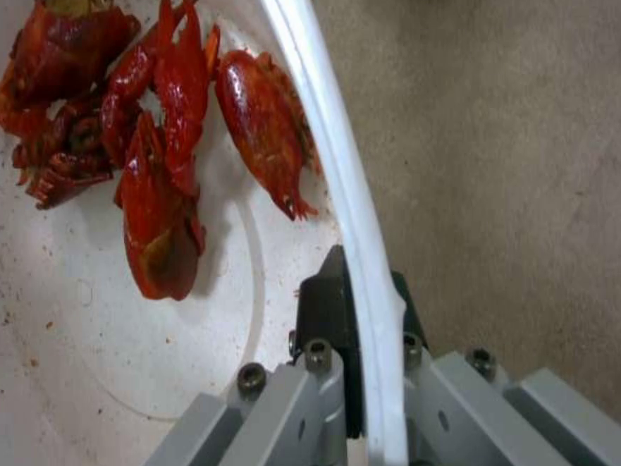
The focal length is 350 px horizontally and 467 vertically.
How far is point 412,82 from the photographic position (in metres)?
0.663

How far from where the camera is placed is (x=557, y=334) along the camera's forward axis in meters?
0.653

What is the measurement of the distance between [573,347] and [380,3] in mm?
620

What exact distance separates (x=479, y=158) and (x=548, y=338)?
29.8 cm

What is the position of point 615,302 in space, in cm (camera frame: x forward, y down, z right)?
(61.9, 9.6, 56.3)

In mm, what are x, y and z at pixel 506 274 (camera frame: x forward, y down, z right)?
(664, 61, 384)

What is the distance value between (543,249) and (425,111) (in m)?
0.297

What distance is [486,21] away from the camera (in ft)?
2.012

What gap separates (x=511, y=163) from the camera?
24.97 inches

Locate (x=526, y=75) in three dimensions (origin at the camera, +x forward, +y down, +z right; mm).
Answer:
(608, -212, 388)

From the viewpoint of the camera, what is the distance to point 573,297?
2.090ft

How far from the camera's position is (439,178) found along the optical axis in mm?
675

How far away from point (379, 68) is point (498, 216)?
0.315 m

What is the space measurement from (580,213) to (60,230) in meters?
0.760

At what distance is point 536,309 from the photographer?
658 millimetres

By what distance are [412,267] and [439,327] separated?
0.111 m

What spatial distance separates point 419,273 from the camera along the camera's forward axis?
28.29 inches

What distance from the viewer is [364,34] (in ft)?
2.203
